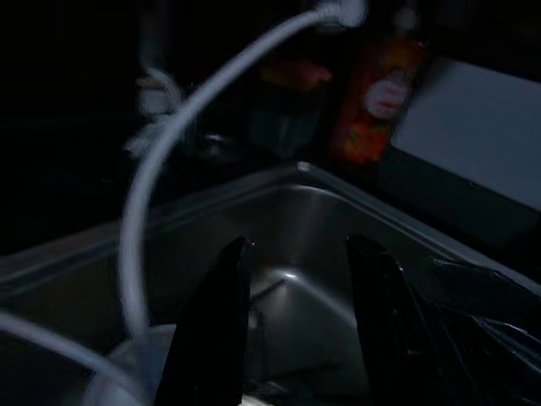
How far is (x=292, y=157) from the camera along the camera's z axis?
0.551 metres

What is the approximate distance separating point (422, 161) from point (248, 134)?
350mm

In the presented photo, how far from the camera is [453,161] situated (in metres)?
0.623

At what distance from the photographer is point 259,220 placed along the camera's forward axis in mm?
494

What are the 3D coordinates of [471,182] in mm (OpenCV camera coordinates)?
(353, -32, 611)

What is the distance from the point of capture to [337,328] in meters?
0.533

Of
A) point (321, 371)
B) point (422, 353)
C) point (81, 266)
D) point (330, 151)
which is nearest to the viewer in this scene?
point (422, 353)

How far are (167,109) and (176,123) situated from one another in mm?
98

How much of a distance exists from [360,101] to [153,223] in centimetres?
35.4

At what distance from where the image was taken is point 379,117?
0.535m

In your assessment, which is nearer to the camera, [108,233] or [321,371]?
[108,233]

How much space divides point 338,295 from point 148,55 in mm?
434

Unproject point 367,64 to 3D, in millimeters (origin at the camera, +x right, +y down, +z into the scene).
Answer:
(137, -200, 504)

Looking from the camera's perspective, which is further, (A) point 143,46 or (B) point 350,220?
(B) point 350,220

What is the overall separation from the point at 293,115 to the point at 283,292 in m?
0.283

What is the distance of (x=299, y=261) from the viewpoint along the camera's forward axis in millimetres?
568

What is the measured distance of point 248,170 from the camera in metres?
0.479

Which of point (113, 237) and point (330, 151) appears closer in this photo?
point (113, 237)

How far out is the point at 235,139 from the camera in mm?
492

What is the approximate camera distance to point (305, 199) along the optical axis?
0.526 m

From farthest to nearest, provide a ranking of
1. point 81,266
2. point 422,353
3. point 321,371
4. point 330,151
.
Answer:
1. point 330,151
2. point 321,371
3. point 81,266
4. point 422,353

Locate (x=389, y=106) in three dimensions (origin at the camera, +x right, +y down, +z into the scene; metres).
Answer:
(0.176, -0.145, 0.526)

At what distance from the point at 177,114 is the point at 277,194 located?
0.271m
